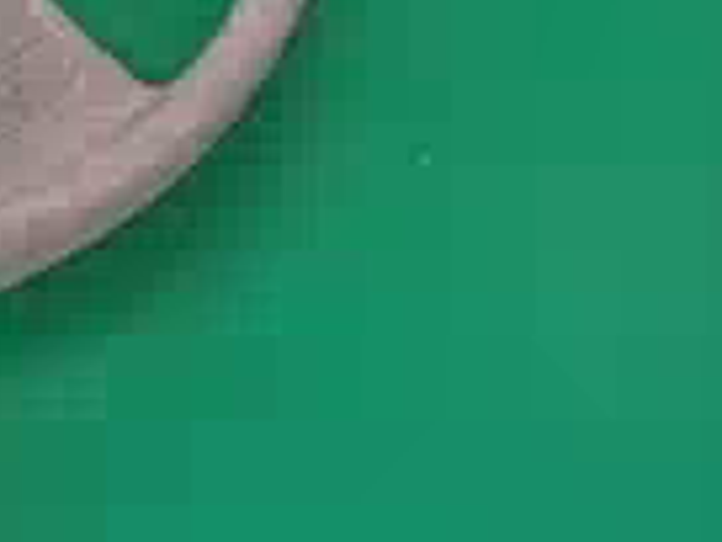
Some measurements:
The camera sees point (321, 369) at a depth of 33.2 centimeters.
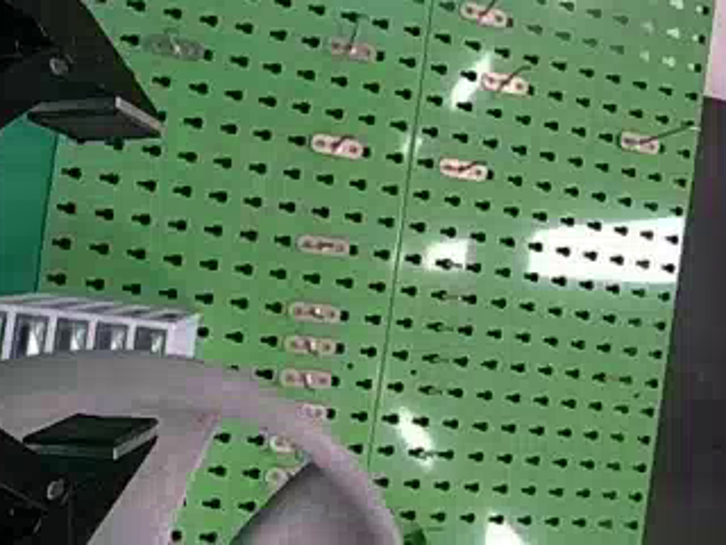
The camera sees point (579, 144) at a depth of 77.5 centimeters.
